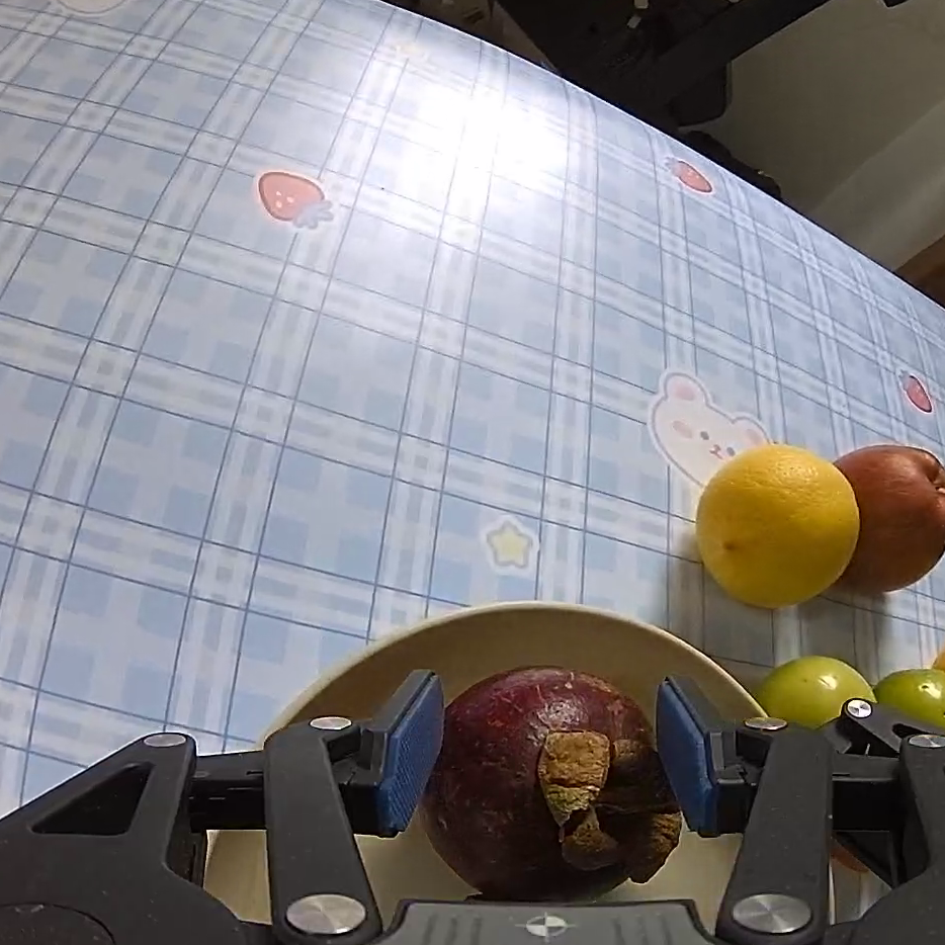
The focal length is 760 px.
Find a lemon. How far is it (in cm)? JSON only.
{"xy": [774, 523], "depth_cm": 23.1}
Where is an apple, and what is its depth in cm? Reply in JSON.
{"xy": [909, 509], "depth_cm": 26.5}
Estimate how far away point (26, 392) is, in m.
0.173
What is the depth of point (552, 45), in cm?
90.7
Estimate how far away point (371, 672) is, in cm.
17.3
